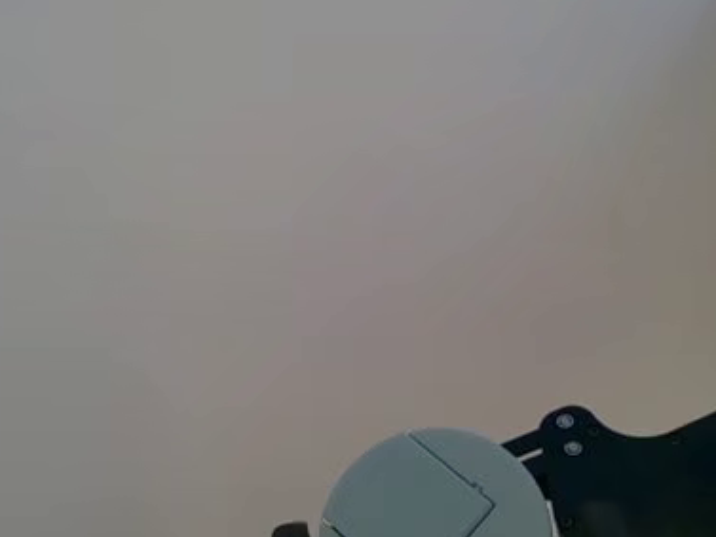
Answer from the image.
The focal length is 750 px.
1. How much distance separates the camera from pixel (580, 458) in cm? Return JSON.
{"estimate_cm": 22.8}
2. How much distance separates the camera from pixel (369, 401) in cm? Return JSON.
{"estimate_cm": 52.9}
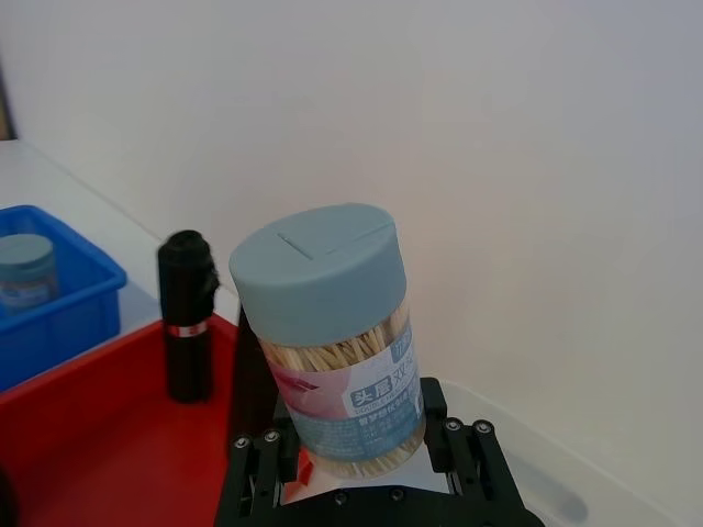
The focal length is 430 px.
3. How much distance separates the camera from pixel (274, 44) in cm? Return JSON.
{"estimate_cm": 36.6}
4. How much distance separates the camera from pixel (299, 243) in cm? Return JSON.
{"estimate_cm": 12.0}
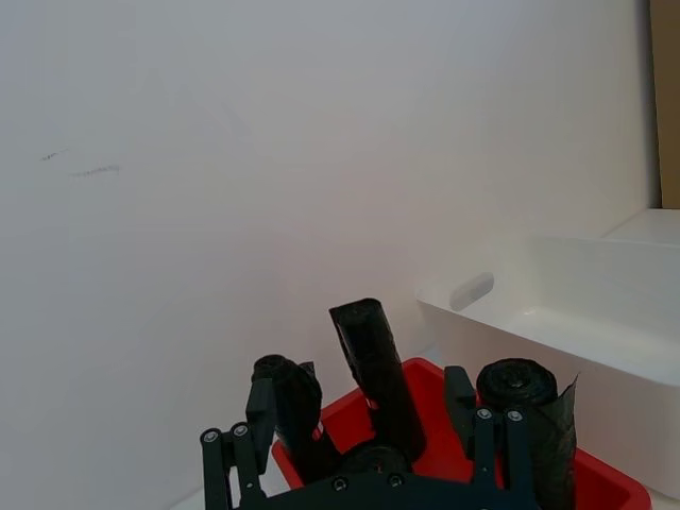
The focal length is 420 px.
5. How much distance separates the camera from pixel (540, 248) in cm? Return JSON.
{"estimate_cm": 54.1}
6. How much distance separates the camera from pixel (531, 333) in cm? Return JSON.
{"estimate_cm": 54.3}
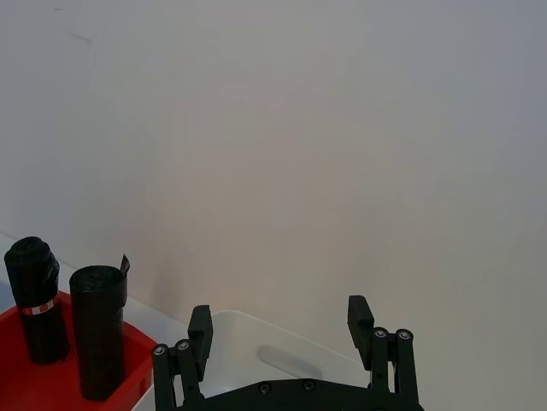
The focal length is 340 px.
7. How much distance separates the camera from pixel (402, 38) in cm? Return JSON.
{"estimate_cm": 26.3}
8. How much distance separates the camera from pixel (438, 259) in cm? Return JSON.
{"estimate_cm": 32.0}
